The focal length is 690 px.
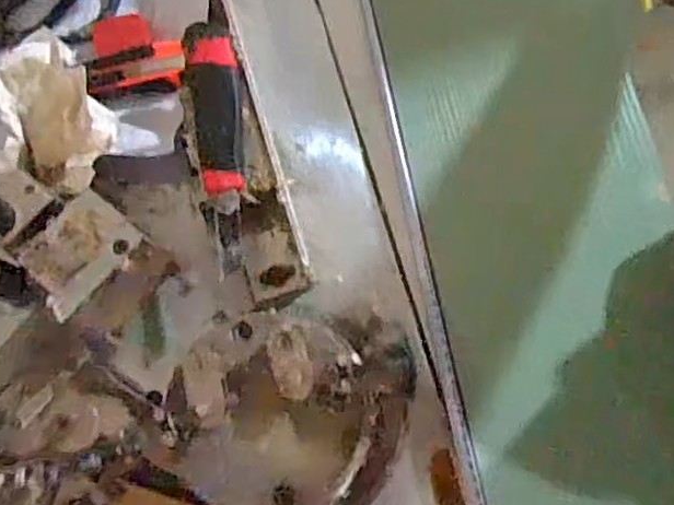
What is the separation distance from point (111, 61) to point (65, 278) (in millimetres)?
209

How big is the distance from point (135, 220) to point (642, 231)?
1.326 feet

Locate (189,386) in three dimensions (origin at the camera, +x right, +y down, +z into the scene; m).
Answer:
(-0.082, 0.075, 0.388)

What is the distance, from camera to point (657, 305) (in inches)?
20.16

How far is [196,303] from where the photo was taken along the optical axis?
0.55 meters

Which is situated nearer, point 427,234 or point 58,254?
point 58,254

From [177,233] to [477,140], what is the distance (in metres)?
0.26

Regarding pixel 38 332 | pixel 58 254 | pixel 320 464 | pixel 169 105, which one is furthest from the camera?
pixel 169 105

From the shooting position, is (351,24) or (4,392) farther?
(351,24)

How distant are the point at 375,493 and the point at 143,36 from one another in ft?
1.37

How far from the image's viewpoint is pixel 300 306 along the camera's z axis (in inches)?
21.13

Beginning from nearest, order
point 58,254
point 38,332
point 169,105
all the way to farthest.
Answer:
point 58,254, point 38,332, point 169,105

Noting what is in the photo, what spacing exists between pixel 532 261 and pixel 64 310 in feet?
1.16

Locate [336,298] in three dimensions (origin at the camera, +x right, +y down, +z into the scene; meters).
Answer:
(0.000, 0.036, 0.542)

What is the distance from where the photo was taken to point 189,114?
1.756 feet

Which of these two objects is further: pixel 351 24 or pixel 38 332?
pixel 351 24

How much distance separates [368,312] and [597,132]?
242 mm

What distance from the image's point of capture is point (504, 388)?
514 millimetres

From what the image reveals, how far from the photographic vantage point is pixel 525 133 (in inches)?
22.88

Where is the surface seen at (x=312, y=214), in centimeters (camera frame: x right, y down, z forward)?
(-2.0, -3.1, 56.5)

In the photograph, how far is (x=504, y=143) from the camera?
58.2 cm

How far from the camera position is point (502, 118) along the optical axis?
1.925 ft

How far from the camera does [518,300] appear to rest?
0.54 m
